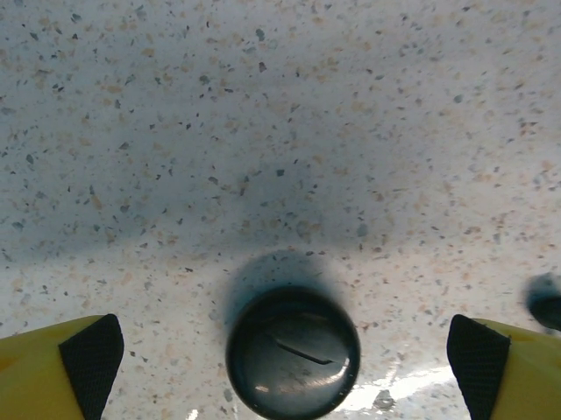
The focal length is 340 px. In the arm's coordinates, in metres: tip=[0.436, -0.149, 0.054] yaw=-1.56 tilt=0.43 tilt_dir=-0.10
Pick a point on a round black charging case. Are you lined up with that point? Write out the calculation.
Round black charging case: pixel (294, 353)
Going straight down, the gripper lands at: (282, 306)
Error right in the image ~ 0.005 m
Error up in the image ~ -0.016 m
Image right, in the arm's axes = (cos(yaw), sin(yaw)) = (cos(-1.56), sin(-1.56)) = (0.011, -1.000)
Image up, in the arm's axes = (-sin(yaw), cos(yaw)) = (1.000, 0.011)
Move = error right * image right + error up * image up = 0.005 * (0.011, -1.000) + (-0.016) * (1.000, 0.011) = (-0.016, -0.005) m
Target = tip + move = (0.436, -0.149) + (-0.016, -0.005) = (0.420, -0.154) m
Distance to move = sqrt((-0.016)**2 + (-0.005)**2) = 0.017 m
Lined up (within 0.02 m)? 0.017 < 0.02, so yes
